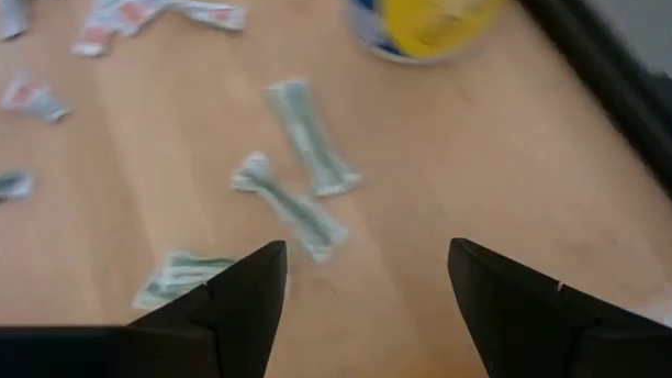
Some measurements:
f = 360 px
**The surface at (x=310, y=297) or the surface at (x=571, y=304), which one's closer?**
surface at (x=571, y=304)

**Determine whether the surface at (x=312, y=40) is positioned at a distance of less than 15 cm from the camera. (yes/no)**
no

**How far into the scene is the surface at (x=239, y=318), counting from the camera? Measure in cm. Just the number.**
6.8

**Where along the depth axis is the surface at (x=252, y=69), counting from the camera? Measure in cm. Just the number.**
26.3

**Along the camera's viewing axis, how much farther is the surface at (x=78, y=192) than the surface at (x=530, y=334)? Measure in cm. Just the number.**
19.5

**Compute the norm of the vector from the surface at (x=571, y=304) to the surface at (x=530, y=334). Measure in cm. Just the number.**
1.0

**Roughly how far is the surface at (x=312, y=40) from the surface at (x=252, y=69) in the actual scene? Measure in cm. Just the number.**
5.0

